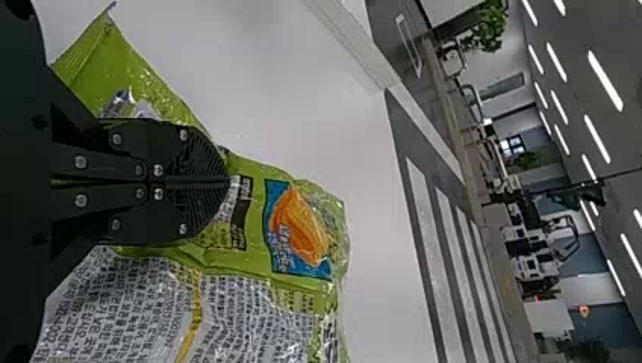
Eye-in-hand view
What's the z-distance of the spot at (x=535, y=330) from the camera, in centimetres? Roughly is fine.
~706 centimetres.
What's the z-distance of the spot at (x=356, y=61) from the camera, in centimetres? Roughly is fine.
~62 centimetres.
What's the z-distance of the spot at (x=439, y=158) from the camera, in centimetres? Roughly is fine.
~508 centimetres.
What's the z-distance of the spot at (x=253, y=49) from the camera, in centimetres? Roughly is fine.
~34 centimetres.
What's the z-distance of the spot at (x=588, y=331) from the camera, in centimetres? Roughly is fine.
~1083 centimetres.
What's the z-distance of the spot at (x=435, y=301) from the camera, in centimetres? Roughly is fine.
~283 centimetres.
